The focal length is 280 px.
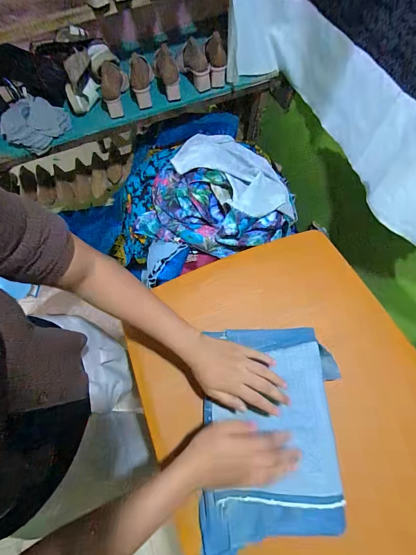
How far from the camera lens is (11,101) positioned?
2.749ft

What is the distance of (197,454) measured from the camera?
14.44 inches

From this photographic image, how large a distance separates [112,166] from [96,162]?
92 millimetres

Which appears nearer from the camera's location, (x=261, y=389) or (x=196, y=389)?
(x=261, y=389)

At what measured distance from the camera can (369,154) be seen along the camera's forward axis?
2.419ft

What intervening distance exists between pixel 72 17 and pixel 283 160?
853 mm

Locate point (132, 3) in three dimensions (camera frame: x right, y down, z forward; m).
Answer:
(-0.222, -0.799, 0.748)

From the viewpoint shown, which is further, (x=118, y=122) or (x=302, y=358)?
(x=118, y=122)

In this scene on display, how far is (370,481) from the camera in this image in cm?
73.5

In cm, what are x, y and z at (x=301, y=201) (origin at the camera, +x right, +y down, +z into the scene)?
(40.6, -33.5, 122.0)

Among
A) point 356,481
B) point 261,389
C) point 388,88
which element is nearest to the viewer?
point 261,389

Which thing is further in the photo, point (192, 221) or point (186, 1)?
point (186, 1)

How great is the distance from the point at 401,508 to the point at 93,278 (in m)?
0.851

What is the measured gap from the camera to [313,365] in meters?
0.469

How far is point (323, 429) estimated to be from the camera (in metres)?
0.444

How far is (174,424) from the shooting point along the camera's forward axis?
1.994ft

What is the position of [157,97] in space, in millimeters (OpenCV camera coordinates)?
(-173, -615, 896)

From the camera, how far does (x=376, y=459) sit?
76.5 cm

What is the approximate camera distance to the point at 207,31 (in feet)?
3.233

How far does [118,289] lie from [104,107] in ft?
2.685

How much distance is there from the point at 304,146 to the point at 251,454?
1.071 m

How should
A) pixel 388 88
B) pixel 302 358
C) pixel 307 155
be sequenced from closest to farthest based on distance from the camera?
pixel 302 358
pixel 388 88
pixel 307 155

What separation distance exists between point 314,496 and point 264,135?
3.799 ft
